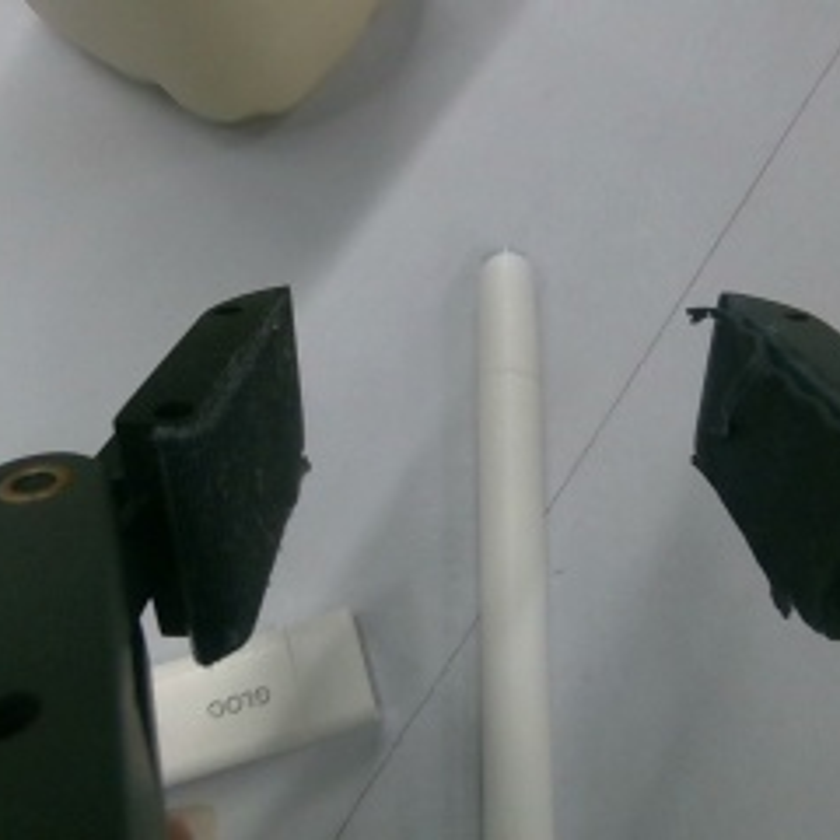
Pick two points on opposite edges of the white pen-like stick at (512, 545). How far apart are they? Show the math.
Physical span: about 1.3 cm
Endpoints: (482, 546), (545, 545)
Span in pixels = sqrt((545 - 482)^2 + (546 - 545)^2) = 63 px
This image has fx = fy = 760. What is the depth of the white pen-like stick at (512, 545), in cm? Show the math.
Depth = focal length * physical span / span in pixels = 760 * 1.3 / 63 = 15.7 cm
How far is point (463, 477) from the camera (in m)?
0.16
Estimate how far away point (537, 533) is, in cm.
15.1
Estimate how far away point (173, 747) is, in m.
0.12
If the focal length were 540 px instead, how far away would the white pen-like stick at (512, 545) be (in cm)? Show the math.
Depth = focal length * physical span / span in pixels = 540 * 1.3 / 63 = 11.1 cm
